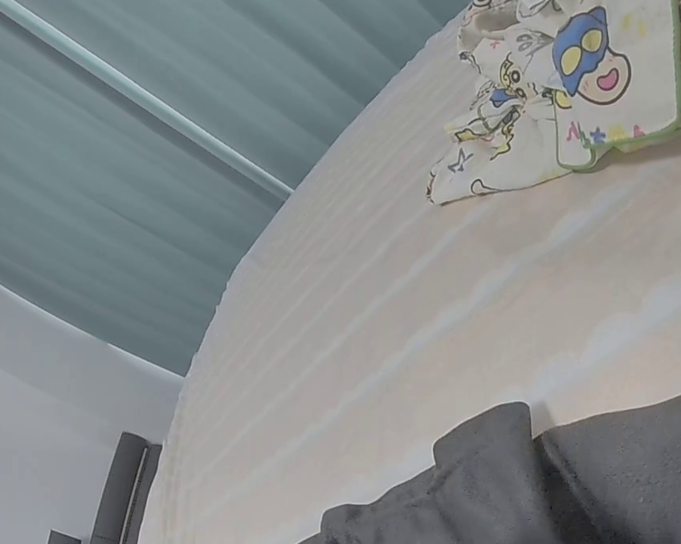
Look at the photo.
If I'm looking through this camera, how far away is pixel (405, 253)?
0.352 metres

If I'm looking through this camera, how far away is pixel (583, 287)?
0.163 metres

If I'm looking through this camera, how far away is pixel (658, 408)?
0.091 metres

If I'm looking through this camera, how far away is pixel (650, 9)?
0.132 metres

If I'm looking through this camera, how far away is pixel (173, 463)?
0.905 metres

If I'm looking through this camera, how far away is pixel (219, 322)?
1.276 metres

